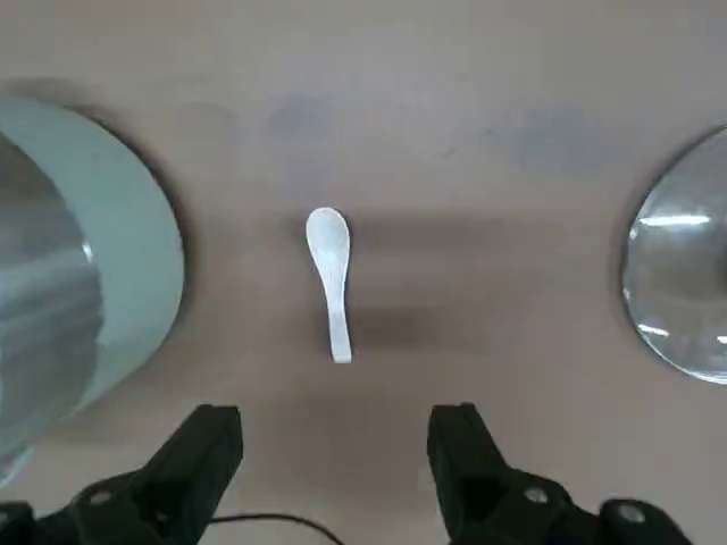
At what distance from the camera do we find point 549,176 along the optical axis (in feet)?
1.211

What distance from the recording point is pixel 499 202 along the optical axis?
37.6cm

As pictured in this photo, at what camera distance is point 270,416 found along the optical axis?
43.4cm

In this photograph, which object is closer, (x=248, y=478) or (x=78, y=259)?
(x=78, y=259)

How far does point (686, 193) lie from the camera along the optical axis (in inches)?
14.19

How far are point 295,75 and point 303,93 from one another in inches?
0.60

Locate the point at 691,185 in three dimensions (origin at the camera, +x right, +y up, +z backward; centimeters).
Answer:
(26.7, 7.6, -35.9)

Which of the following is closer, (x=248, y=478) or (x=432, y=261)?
(x=432, y=261)

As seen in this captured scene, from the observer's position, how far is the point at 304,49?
348mm

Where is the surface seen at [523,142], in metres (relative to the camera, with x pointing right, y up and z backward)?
(0.129, 0.112, -0.363)

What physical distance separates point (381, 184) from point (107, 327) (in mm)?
230

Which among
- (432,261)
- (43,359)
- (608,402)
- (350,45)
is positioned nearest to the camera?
(43,359)

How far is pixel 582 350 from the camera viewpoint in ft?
1.340

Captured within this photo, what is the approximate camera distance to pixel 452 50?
0.346 meters

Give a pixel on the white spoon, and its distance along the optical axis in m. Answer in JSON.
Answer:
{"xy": [331, 279], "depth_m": 0.389}

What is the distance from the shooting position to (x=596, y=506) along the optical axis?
453 millimetres

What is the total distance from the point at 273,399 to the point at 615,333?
0.329 meters

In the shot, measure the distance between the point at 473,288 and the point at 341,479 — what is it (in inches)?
9.43
